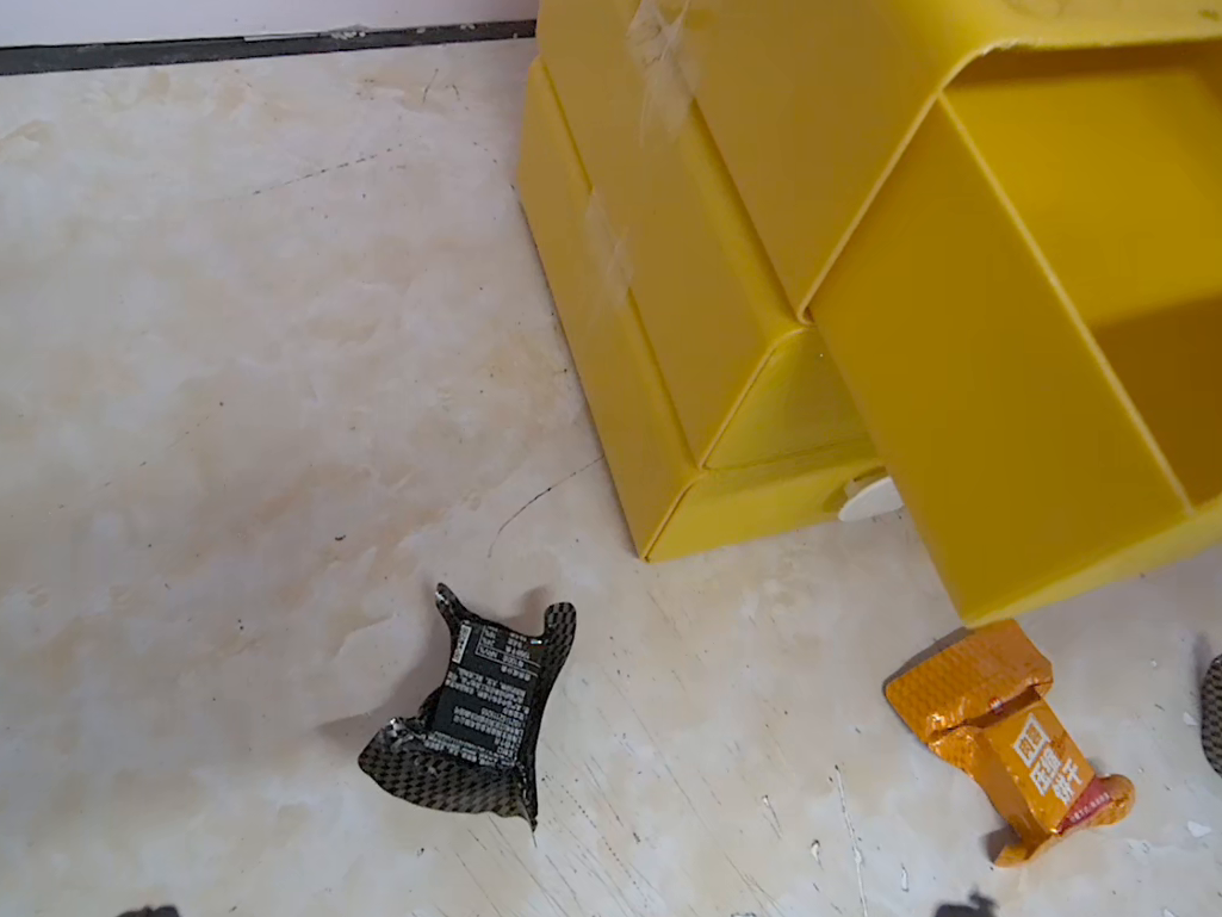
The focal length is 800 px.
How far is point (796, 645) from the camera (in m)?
0.330
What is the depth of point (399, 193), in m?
0.399
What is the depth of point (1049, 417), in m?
0.137
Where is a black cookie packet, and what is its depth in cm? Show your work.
Pixel: (452, 760)
Opposite edges: (443, 810), (482, 617)
Size in pixels = sqrt((482 - 443)^2 + (810 - 617)^2) = 197 px
Actual size ≈ 6.5 cm
Distance = focal length * actual size / size in pixels = 800 * 6.5 / 197 = 26.4 cm
